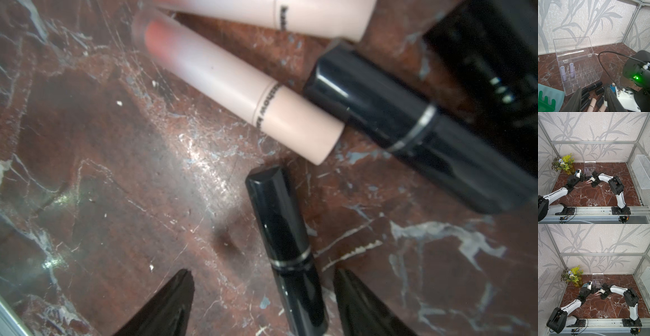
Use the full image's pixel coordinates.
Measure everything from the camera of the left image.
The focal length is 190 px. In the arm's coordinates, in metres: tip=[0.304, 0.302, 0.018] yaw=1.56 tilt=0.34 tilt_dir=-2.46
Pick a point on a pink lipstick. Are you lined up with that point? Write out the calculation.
Pink lipstick: at (241, 90)
Going straight down, the gripper lands at: (267, 263)
Gap right in the image ≈ -0.008 m
Gap up in the image ≈ 0.081 m
Image right, in the arm's axes = (cos(yaw), sin(yaw)) = (cos(1.56), sin(1.56)) = (0.011, 1.000)
Image up, in the arm's axes = (-sin(yaw), cos(yaw)) = (-1.000, 0.011)
Move = gap right × image right + gap up × image up = -0.008 × (0.011, 1.000) + 0.081 × (-1.000, 0.011) = (-0.081, -0.007) m
Target = tip + move = (0.304, 0.302) + (-0.081, -0.007) = (0.223, 0.295) m
Distance to move = √((-0.081)² + (-0.007)²) = 0.081 m
Lined up (within 0.02 m)? 0.081 ≥ 0.02, so no
